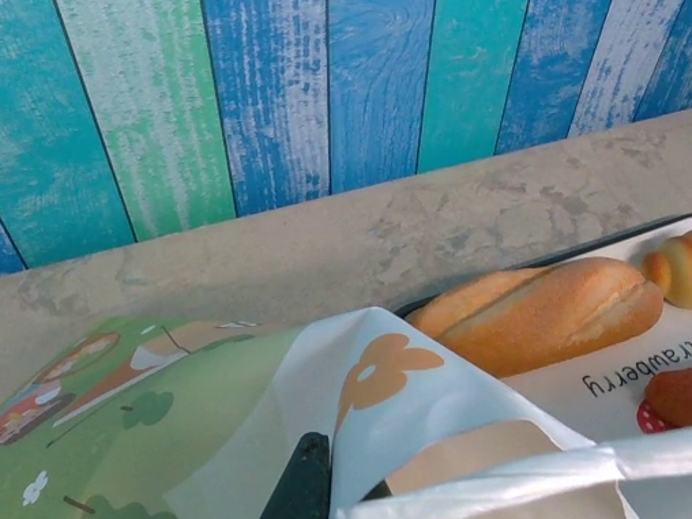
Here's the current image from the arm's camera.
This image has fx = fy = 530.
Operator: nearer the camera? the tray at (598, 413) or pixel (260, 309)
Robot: tray at (598, 413)
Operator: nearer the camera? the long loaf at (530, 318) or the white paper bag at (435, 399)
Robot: white paper bag
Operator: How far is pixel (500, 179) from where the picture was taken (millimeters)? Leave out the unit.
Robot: 533
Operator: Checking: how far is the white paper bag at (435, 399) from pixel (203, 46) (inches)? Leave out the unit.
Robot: 14.8
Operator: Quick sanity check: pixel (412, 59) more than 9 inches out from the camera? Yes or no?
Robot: Yes
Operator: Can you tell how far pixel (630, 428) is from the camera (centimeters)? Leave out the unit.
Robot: 34.1
